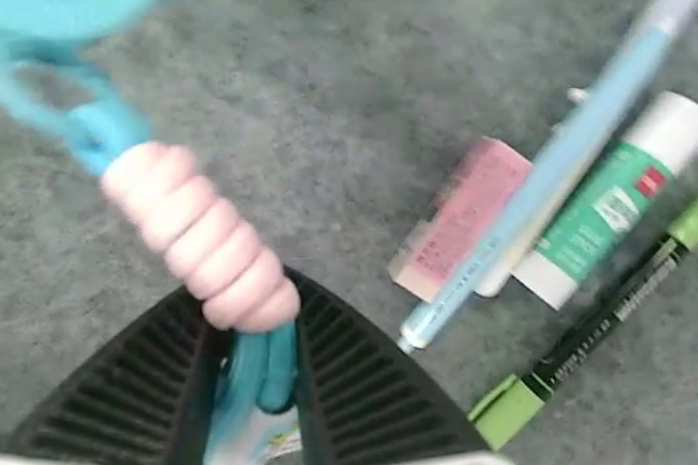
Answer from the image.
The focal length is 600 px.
**Question:** Figure out the length of the pink eraser at pixel 493,169. I need it in mm.
**Answer:** 59

**Question:** How wide is the pink eraser at pixel 493,169, for grasping purposes? I need it in mm.
**Answer:** 17

**Question:** Give me the depth of the pink eraser at pixel 493,169. I need it in mm.
**Answer:** 201

**Question:** Could you tell me how far apart the green marker at pixel 501,413 and the pink eraser at pixel 493,169 really are? I need it in mm.
**Answer:** 94

